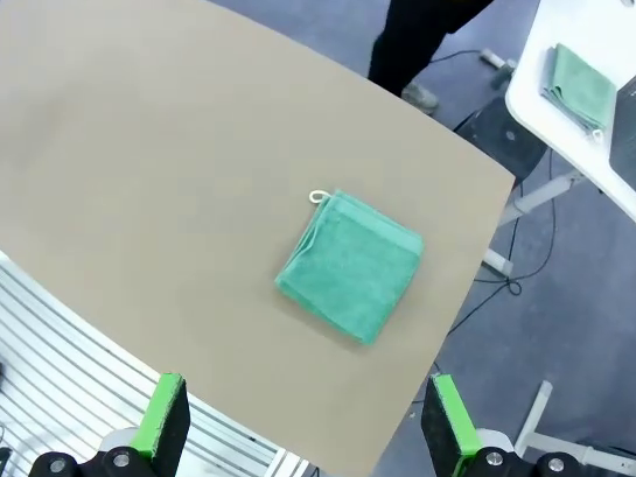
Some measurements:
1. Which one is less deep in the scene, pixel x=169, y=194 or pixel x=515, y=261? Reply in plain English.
I'd say pixel x=169, y=194.
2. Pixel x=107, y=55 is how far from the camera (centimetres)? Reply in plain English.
That's 67.3 cm.
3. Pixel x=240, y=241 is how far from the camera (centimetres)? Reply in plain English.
Looks like 62.4 cm.
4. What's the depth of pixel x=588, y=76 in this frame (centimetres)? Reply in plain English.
Somewhere near 79.1 cm.
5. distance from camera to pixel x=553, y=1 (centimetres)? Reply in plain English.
It's roughly 89.9 cm from the lens.
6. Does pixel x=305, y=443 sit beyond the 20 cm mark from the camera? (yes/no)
Yes.
